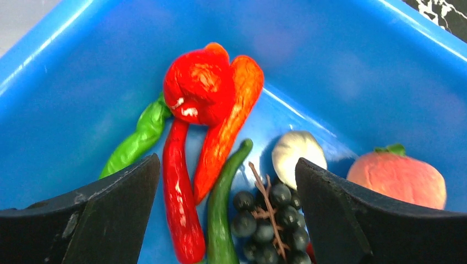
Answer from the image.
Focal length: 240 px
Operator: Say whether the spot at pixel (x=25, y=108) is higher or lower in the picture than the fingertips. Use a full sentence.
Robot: In the picture, the spot at pixel (x=25, y=108) appears higher than the fingertips.
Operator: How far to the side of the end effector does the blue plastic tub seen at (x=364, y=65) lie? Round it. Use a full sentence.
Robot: Compared with the fingertips, the blue plastic tub sits off to the side by 10 centimetres to the right.
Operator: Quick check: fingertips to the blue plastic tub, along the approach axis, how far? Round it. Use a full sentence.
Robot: The blue plastic tub lies ahead of the gripper tips, along the gripper axis, by 7 centimetres.
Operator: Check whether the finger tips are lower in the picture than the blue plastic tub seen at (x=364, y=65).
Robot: Yes.
